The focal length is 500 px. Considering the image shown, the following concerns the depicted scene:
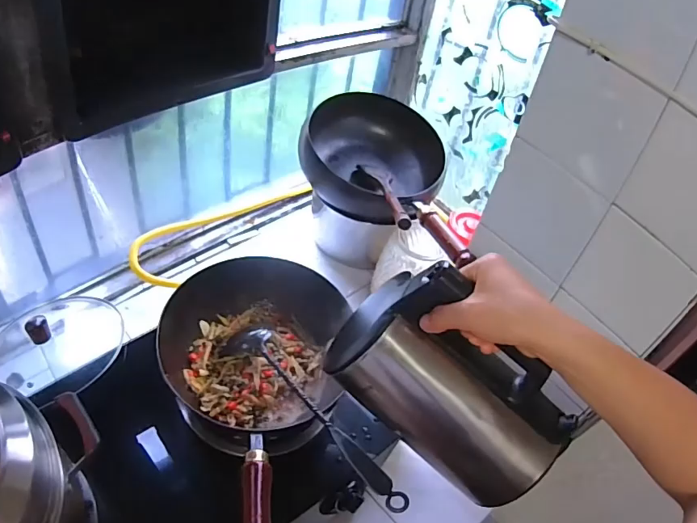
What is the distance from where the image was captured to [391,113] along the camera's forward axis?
0.892 m

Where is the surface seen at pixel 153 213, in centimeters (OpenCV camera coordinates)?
(-36.3, -9.3, 87.6)

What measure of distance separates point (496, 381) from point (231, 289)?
0.389 m

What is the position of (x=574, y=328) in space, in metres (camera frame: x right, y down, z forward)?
(0.170, 0.048, 0.342)

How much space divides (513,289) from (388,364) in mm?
140

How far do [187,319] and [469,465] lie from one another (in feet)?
1.349

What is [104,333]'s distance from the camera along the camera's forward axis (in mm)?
761

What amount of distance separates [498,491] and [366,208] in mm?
520

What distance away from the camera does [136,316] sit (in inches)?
30.95

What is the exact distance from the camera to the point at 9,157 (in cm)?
50.2

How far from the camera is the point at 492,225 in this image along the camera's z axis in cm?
66.7

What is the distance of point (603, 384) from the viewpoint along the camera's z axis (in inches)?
13.27

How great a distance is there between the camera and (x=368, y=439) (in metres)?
0.646

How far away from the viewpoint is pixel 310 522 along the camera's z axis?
59.4 cm

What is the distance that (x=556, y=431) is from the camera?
0.449 m

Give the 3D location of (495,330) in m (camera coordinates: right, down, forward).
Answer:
(0.116, 0.052, 0.374)
